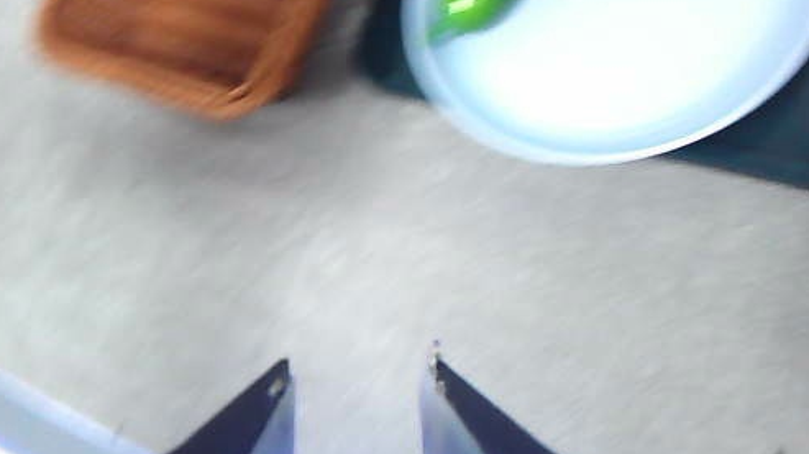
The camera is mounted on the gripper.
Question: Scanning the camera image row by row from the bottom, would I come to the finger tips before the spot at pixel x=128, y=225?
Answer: yep

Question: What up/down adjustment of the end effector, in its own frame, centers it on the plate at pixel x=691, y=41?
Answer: up: 2.9 centimetres

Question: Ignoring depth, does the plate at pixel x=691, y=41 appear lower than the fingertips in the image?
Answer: nope

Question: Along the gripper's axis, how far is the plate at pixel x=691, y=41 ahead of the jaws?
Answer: 25.8 centimetres

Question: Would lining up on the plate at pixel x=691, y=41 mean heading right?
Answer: yep

